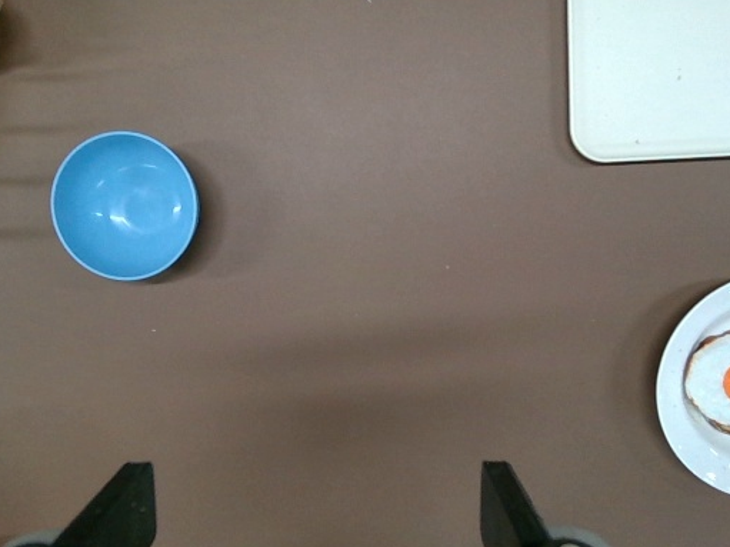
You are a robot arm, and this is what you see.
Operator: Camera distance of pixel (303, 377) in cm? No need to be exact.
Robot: 56
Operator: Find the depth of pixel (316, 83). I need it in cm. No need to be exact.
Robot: 53
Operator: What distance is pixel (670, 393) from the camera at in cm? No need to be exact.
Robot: 54
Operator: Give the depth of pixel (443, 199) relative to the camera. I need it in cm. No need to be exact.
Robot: 54
